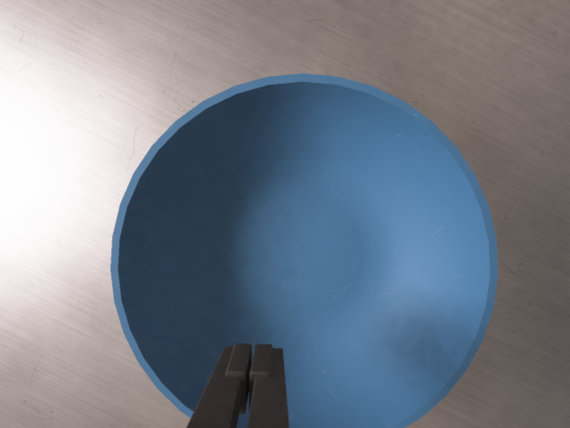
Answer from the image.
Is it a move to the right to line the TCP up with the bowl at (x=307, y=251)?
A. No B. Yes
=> B
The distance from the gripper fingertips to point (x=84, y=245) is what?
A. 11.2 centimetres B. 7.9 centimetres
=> A
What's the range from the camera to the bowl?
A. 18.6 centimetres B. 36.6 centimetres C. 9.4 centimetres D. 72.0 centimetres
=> A
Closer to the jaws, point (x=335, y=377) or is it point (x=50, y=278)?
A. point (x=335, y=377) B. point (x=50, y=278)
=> A
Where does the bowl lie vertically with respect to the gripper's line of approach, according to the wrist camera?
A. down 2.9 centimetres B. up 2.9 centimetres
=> B
